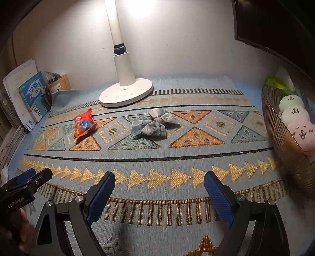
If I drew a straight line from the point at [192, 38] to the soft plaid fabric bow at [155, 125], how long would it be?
Approx. 308 millimetres
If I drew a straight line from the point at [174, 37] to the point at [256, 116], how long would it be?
Approx. 306 millimetres
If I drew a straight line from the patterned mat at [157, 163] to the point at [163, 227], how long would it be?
Approx. 81 millimetres
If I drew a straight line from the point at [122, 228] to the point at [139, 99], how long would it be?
Approx. 251 millimetres
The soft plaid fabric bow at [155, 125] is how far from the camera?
Approx. 183 millimetres
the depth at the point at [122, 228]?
Approx. 102 millimetres
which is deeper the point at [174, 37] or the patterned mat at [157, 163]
The point at [174, 37]
